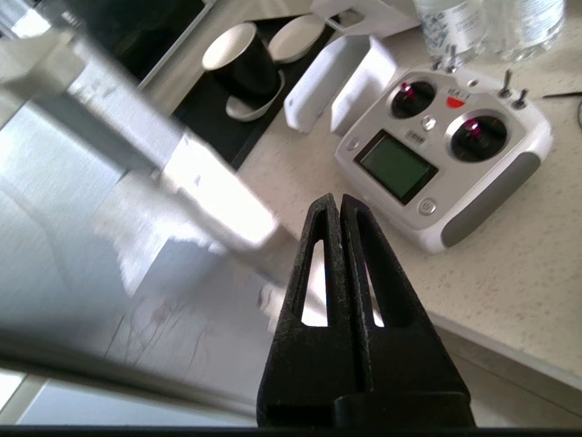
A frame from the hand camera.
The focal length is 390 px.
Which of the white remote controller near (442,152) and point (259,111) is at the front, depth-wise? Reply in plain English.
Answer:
The white remote controller near (442,152) and point (259,111) differ in depth, and the closer of them is the white remote controller near (442,152).
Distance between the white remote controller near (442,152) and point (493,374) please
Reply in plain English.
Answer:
In the real scene, the white remote controller near (442,152) and point (493,374) are separated by 90.4 cm, point to point.
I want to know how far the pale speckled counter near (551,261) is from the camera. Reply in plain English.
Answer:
From where the picture was taken, the pale speckled counter near (551,261) is about 31.4 cm away.
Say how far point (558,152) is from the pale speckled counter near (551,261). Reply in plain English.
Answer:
The 3D distance between point (558,152) and the pale speckled counter near (551,261) comes to 11.3 cm.
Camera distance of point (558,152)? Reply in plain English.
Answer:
Point (558,152) lies at roughly 35.9 cm from the camera.
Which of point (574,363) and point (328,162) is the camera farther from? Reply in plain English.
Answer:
Of point (574,363) and point (328,162), the one with the larger depth is point (328,162).
